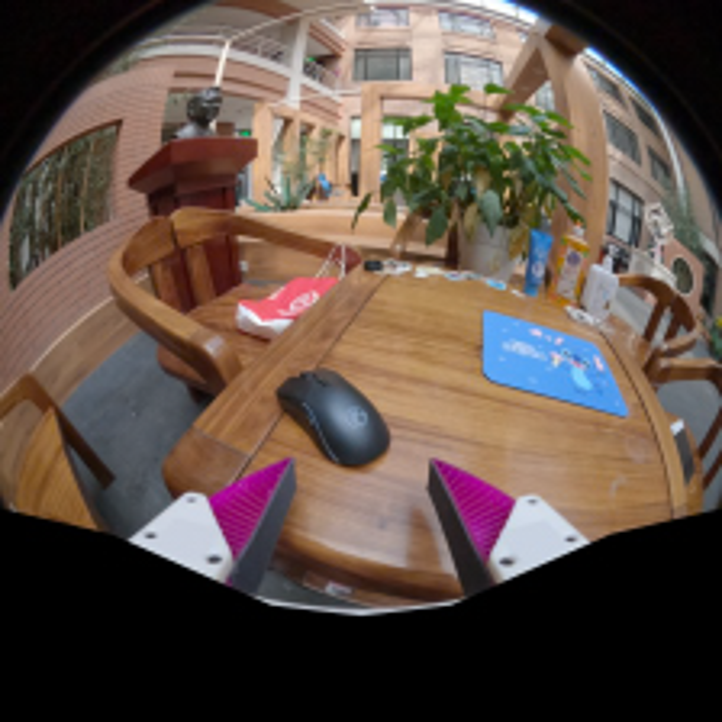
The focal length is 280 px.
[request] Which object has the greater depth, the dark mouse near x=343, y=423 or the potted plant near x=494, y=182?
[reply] The potted plant
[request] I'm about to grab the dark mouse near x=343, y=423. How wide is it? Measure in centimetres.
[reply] 5.7 cm
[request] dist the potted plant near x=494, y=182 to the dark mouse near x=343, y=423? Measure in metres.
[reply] 1.107 m
